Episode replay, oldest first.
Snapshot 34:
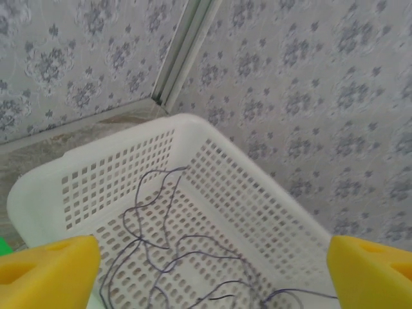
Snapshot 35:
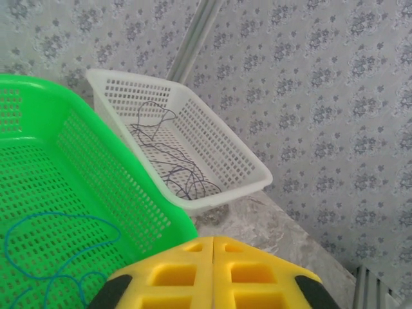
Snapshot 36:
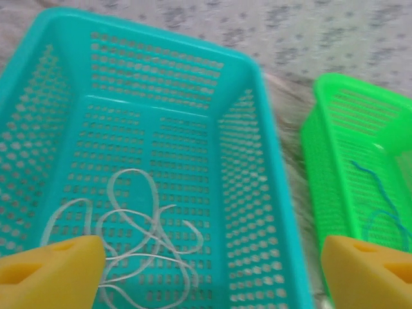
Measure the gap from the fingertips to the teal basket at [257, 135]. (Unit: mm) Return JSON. {"result_mm": 211}
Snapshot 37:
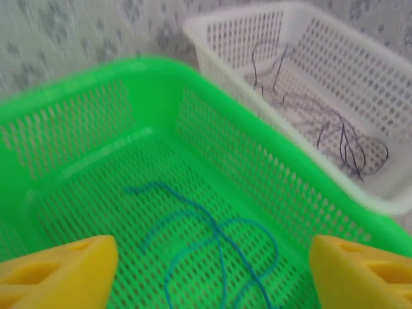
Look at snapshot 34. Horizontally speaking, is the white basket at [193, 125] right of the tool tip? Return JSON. {"result": false}
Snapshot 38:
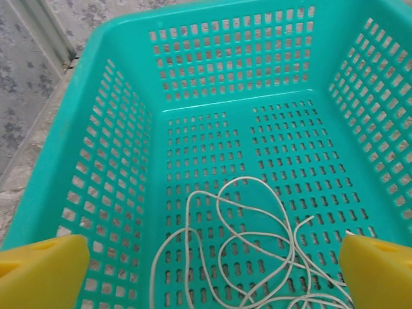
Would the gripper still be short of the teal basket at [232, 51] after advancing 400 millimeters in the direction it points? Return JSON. {"result": false}
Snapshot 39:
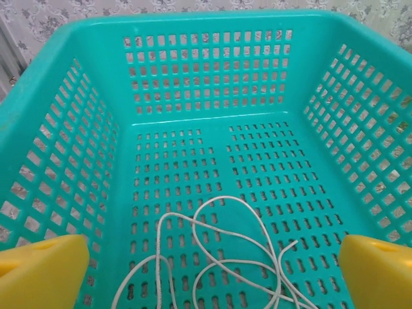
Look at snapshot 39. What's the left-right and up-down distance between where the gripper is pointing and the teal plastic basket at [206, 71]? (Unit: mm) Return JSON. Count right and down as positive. {"right_mm": -6, "down_mm": -39}
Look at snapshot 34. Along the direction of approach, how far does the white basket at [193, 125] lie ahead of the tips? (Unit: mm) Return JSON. {"result_mm": 285}
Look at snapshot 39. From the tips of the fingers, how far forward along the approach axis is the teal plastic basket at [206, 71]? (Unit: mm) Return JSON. {"result_mm": 193}
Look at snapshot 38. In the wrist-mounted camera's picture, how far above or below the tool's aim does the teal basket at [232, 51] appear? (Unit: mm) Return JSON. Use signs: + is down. {"down_mm": -55}
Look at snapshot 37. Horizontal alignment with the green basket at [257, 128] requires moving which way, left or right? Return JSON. {"result": "right"}
